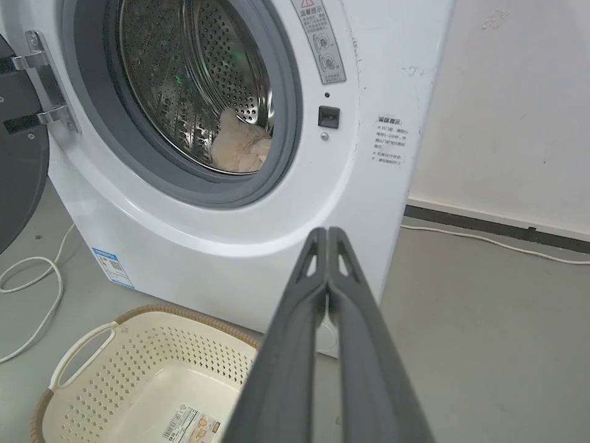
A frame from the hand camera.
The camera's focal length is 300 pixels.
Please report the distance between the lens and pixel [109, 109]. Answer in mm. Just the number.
464

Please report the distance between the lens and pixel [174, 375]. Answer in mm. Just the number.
586

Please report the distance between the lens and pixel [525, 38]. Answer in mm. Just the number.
589

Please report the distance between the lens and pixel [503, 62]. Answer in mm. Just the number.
628

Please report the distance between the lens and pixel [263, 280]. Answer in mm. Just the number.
501

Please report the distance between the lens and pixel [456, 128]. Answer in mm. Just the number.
745

